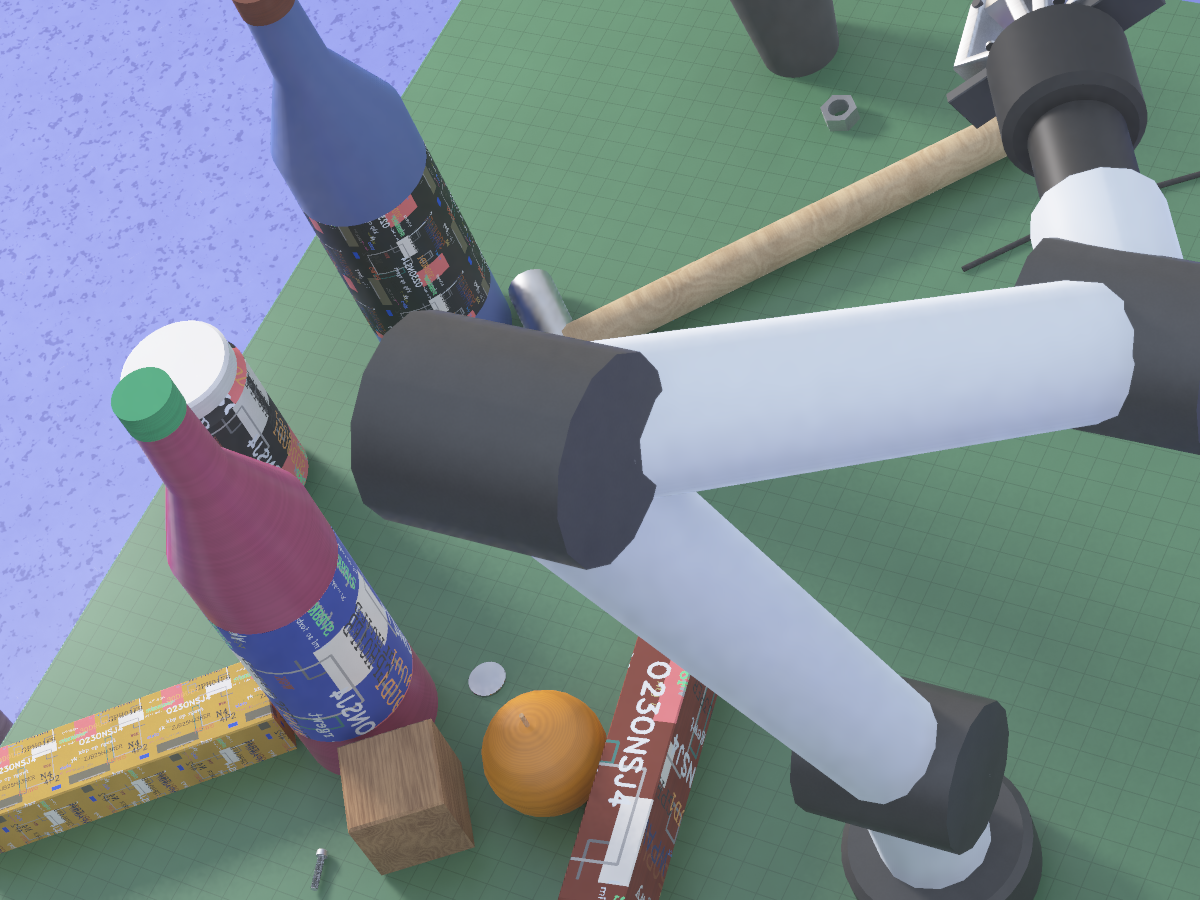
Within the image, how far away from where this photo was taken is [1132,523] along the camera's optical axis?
1.462m

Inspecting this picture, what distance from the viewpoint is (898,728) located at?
1.206 m

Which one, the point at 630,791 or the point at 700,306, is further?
the point at 700,306

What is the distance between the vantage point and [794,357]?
95.4 centimetres

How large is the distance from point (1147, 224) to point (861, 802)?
1.047ft

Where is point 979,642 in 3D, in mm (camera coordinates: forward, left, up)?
(1449, -192, -98)

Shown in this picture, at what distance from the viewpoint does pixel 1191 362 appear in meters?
1.026

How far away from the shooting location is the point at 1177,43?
163.4cm

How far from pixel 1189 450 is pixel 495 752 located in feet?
1.598

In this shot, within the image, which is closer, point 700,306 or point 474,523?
point 474,523

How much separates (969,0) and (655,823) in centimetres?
57.1

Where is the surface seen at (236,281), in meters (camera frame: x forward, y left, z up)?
(3.000, 0.382, 0.177)

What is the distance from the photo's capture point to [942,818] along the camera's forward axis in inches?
49.17

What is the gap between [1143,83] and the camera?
162.4 centimetres

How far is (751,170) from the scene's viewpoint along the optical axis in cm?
167.3

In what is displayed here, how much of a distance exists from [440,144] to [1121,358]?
31.28 inches

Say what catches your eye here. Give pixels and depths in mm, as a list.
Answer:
- hammer (761, 244): 1606 mm
- bolt (318, 868): 1481 mm

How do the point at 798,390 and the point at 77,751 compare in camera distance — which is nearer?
the point at 798,390
